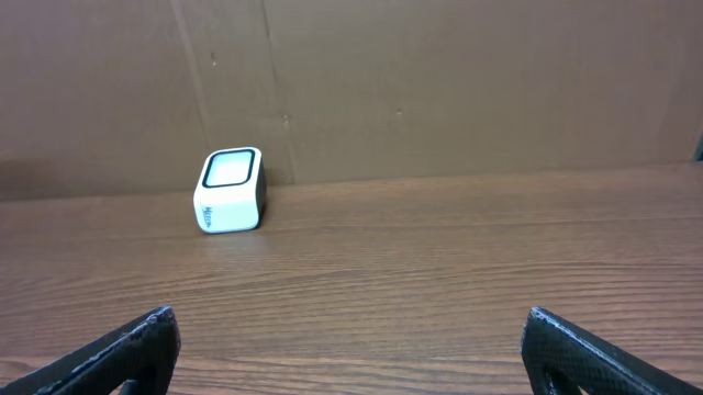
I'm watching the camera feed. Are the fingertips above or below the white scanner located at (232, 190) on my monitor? below
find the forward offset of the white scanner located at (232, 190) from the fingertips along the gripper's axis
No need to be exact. about 38cm
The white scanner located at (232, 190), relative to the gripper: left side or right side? left
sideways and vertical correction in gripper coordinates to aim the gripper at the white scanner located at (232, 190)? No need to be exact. 16cm left / 13cm down
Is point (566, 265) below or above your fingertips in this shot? above
